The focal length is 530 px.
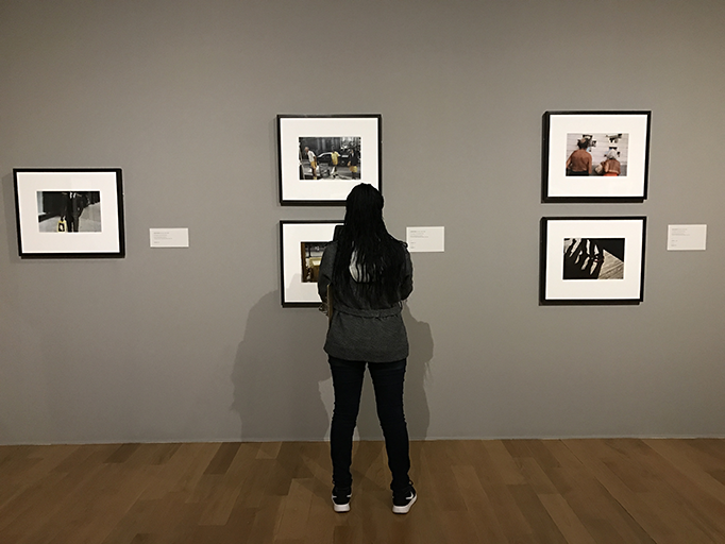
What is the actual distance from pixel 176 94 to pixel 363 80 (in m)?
1.16

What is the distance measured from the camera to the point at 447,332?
343 centimetres

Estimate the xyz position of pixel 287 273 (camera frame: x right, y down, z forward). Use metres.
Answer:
(-0.48, 0.01, 3.36)

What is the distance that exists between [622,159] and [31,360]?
3.99 meters

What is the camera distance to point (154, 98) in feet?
10.8

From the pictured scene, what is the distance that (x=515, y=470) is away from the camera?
303 centimetres

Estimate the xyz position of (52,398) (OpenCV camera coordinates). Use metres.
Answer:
(-2.02, 0.83, 3.44)

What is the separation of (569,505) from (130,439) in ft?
8.84

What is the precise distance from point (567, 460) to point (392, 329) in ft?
4.99

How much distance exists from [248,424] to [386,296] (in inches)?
62.0

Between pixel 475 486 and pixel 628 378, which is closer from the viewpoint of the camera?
pixel 475 486

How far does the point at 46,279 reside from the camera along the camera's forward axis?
338 centimetres

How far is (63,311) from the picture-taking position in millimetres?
3396

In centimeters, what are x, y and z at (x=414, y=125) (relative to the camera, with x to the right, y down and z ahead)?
(32, -91, 330)

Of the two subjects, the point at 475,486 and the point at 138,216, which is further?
the point at 138,216

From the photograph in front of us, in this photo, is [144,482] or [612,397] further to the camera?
[612,397]

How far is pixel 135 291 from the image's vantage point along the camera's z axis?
134 inches

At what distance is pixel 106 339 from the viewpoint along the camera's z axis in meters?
3.42

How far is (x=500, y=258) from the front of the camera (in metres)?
3.39

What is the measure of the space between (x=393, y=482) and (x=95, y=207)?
2.45 metres

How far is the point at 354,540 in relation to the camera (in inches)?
93.4
